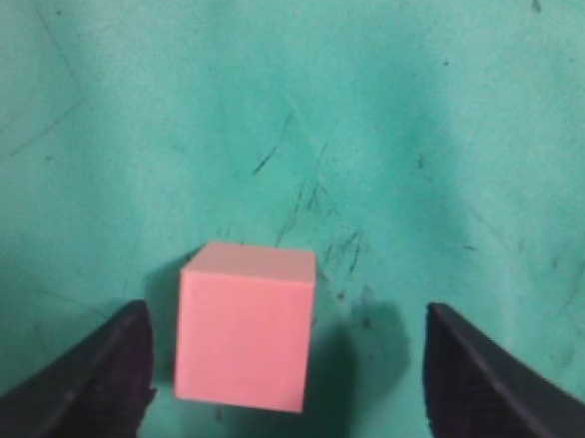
Would you say the cube block at x=247, y=326 or the surface at x=32, y=138 is farther from the camera?

surface at x=32, y=138

Let me know the depth of the surface at x=12, y=379. Answer in m.

0.154

Let me know the depth of the surface at x=389, y=129. Answer in m.

0.139

Is it more than 0.25 m from the camera to the surface at x=202, y=133? Write 1 for yes and 0 for no.

0

